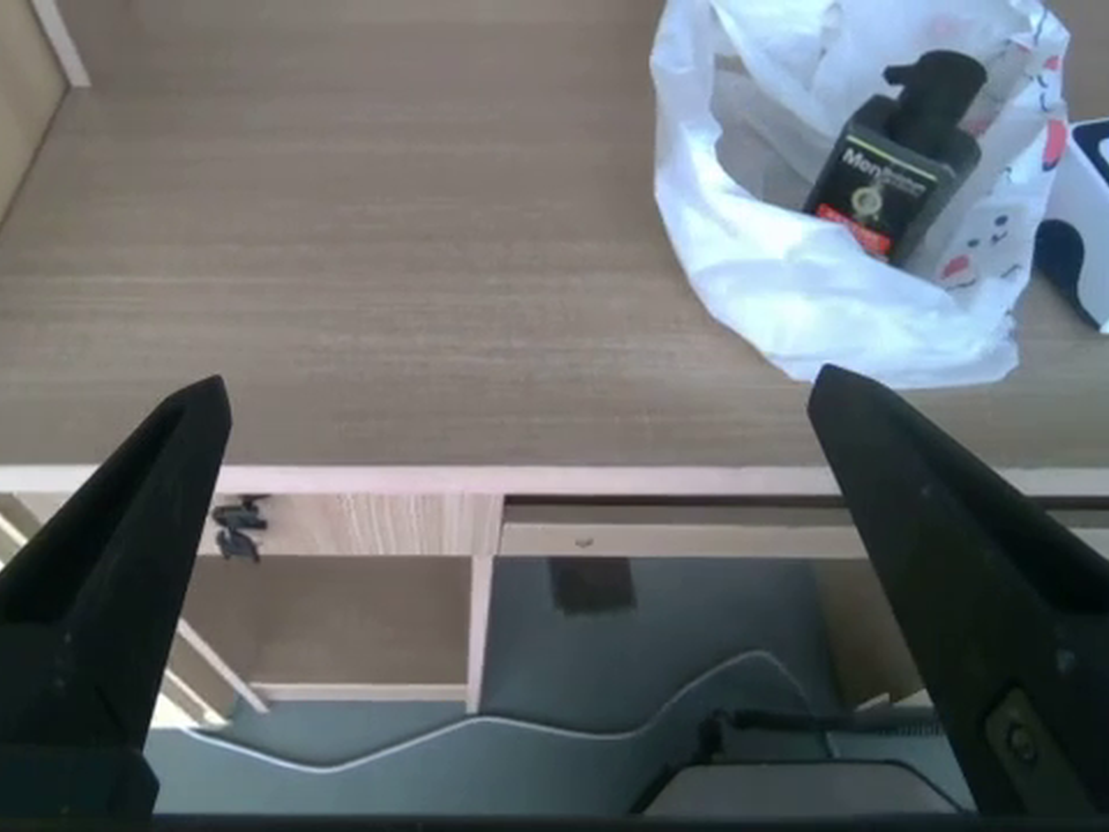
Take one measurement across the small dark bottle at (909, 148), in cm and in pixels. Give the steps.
True span ≈ 6.2 cm
Endpoints: (857, 113), (962, 183)
Span in pixels = √((962 − 857)² + (183 − 113)²) = 126 px
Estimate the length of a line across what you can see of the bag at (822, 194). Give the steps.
True span ≈ 22.0 cm
Endpoints: (657, 194), (1047, 194)
Span in pixels = 1047 − 657 = 390 px
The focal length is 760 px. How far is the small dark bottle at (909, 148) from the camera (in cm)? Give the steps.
Distance from the camera = focal length × true span ÷ span in pixels = 760 × 6.2 ÷ 126 = 37.4 cm
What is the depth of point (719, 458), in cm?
38.9
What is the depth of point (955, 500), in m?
0.10
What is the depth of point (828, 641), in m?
1.06
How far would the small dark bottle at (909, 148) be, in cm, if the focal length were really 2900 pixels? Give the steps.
Distance from the camera = focal length × true span ÷ span in pixels = 2900 × 6.2 ÷ 126 = 142.7 cm
